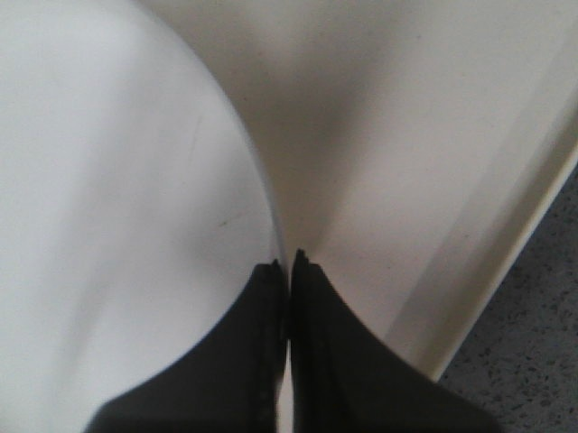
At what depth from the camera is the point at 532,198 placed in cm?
14.6

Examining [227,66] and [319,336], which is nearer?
[319,336]

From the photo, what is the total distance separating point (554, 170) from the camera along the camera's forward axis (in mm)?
144

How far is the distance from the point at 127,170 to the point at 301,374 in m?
0.105

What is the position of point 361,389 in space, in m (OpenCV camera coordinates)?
(0.011, 0.028, 0.065)

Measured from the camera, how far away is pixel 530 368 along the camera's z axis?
5.87 inches

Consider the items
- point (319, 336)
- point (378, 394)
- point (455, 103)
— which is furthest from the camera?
point (455, 103)

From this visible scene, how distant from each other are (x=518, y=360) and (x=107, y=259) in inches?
5.89

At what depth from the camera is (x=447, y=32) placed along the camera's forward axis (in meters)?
0.150

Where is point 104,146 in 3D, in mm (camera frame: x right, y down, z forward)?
(-69, -19, 165)

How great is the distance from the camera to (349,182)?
15.8cm

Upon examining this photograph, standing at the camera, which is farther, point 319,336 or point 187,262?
point 187,262

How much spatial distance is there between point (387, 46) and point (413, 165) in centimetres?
4.2

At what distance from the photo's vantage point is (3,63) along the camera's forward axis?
0.167m

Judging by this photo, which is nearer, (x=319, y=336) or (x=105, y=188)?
(x=319, y=336)

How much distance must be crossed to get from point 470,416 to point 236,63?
13.9cm

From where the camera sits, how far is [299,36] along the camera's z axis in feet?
0.524

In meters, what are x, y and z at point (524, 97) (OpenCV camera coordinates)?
(0.077, -0.032, 0.147)

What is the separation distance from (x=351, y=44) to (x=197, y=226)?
8.4cm

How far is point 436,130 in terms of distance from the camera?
0.501 feet

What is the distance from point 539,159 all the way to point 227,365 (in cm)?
12.4

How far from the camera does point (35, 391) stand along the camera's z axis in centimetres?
17.8

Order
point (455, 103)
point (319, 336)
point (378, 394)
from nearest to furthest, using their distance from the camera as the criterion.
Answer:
point (378, 394)
point (319, 336)
point (455, 103)
